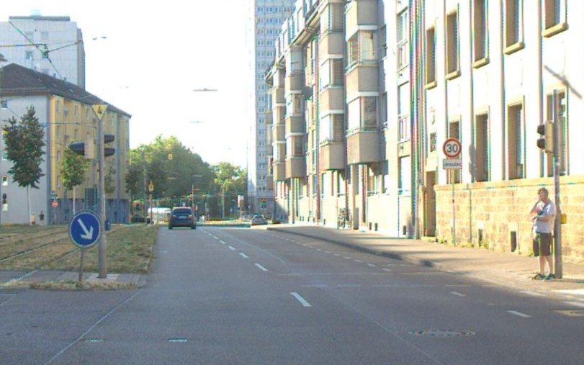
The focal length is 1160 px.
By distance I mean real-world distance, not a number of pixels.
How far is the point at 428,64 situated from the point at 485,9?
8.02 metres

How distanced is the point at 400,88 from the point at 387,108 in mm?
3732

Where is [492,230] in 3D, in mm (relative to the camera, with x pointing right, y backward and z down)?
(5686, -33701, 1322)

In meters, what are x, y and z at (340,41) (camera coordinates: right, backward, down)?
(2.47, -60.55, -6.96)

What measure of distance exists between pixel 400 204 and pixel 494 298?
2721cm

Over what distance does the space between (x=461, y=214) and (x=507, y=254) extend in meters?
6.02

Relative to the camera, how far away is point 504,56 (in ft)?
107

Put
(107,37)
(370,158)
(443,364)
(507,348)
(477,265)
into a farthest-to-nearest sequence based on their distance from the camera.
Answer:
(370,158), (107,37), (477,265), (507,348), (443,364)

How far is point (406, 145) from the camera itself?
1777 inches

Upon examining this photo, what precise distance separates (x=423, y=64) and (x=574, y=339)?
30062 mm

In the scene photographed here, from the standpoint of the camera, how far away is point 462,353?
1197 centimetres

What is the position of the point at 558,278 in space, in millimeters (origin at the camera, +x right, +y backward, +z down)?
(5273, -23548, 1808)

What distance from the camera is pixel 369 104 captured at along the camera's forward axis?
2007 inches

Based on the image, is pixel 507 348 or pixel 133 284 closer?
pixel 507 348

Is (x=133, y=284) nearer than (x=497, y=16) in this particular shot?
Yes

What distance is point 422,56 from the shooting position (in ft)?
140

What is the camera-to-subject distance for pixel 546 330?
556 inches

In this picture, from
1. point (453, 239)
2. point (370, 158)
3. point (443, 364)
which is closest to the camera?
point (443, 364)

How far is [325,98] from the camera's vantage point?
6192 centimetres

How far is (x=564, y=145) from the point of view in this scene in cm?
2879

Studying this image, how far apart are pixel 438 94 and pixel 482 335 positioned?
2705 centimetres

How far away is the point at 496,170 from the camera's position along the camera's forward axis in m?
33.5

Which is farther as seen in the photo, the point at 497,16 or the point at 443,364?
the point at 497,16
